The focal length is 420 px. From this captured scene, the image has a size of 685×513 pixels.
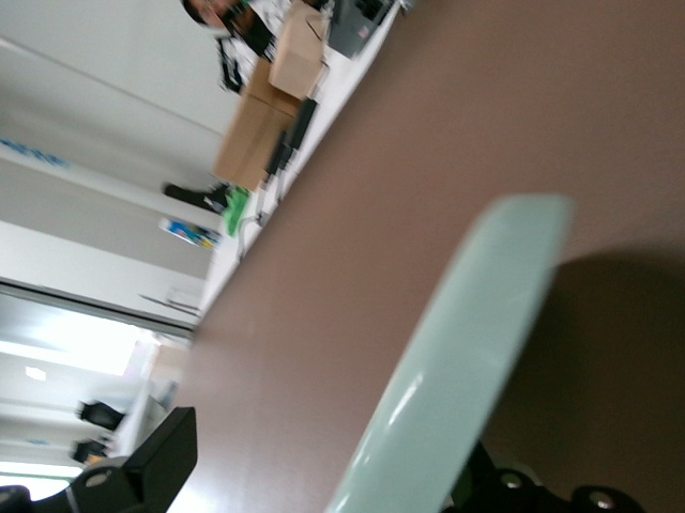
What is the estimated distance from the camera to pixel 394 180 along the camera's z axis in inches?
16.25

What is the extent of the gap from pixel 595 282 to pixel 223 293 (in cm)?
97.1

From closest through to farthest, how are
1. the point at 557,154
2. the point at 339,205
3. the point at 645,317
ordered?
the point at 645,317 < the point at 557,154 < the point at 339,205

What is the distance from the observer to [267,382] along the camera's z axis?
561mm

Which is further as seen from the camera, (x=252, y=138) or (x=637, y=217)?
(x=252, y=138)

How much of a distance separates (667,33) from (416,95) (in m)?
0.25

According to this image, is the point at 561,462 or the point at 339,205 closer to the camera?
the point at 561,462

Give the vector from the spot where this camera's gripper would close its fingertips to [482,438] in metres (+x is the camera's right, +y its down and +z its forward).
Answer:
(0.084, 0.034, 0.059)

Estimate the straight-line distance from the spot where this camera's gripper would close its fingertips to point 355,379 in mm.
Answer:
202

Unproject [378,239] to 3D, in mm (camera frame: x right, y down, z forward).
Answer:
(32, -21, 405)

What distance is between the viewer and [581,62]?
0.798 feet

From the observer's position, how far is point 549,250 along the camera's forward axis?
0.13 metres

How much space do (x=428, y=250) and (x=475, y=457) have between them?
0.716ft

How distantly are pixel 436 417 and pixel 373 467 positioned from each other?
2.2cm

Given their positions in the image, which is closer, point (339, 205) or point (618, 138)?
point (618, 138)

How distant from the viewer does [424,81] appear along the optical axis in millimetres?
423

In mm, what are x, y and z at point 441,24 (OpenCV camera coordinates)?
(101, -250, 433)

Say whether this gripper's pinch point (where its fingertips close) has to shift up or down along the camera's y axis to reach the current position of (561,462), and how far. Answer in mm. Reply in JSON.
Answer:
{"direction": "down", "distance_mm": 27}

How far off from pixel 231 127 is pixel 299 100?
187mm

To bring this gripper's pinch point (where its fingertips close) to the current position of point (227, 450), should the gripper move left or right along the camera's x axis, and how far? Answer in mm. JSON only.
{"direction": "left", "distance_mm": 167}

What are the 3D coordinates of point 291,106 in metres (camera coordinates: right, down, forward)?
(-0.137, -0.391, 1.044)

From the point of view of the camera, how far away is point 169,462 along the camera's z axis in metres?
0.13

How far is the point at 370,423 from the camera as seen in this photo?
12.1 centimetres

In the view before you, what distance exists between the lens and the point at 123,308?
1254 millimetres

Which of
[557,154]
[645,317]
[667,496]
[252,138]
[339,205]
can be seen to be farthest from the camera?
[252,138]

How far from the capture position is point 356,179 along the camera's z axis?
1.660 ft

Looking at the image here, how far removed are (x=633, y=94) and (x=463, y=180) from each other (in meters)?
0.12
